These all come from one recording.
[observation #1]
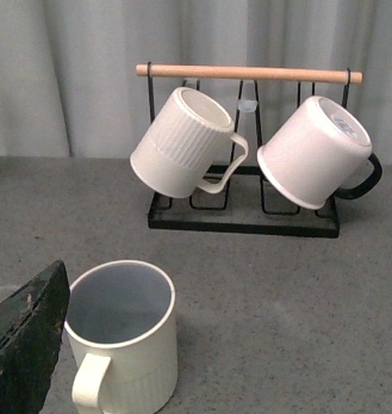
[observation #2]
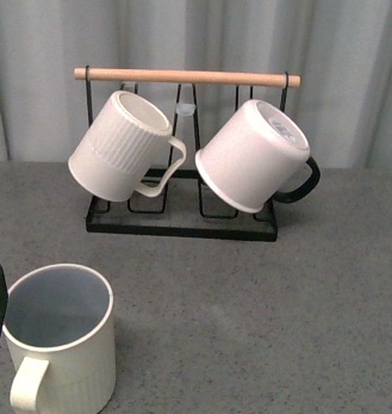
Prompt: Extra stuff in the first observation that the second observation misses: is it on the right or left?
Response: left

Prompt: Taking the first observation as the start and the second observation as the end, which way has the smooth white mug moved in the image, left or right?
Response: left

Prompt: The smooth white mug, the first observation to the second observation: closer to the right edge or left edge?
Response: left edge

